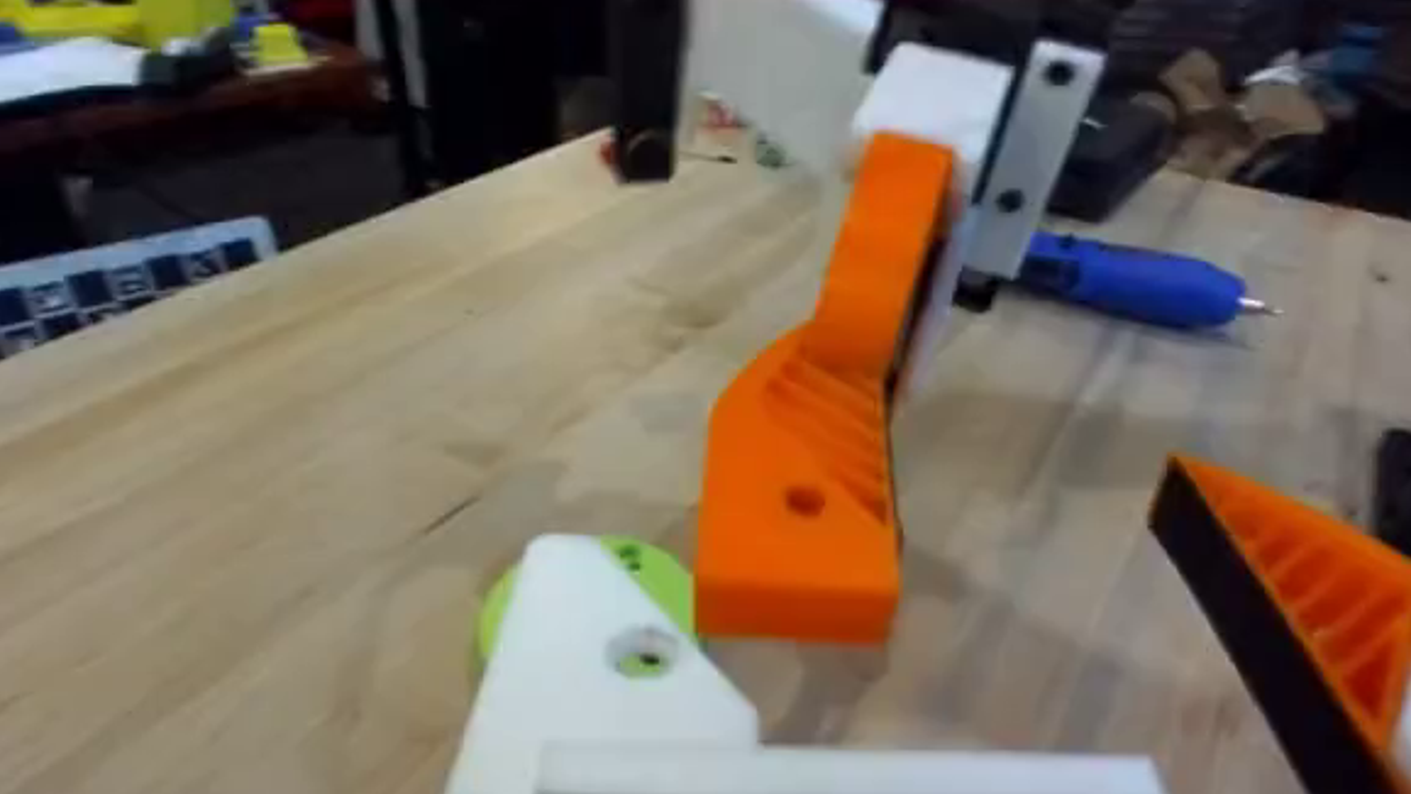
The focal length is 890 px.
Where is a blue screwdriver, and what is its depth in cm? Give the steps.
Location: (1160, 289)
Opposite edges: (1143, 321), (1157, 252)
Size in pixels = sqrt((1157 - 1143)**2 + (321 - 252)**2) = 70 px
Real size ~ 4.6 cm
Distance from the camera = focal length * real size / size in pixels = 890 * 4.6 / 70 = 58.5 cm
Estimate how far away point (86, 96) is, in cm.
119.8
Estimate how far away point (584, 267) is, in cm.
65.2
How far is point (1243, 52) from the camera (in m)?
1.491
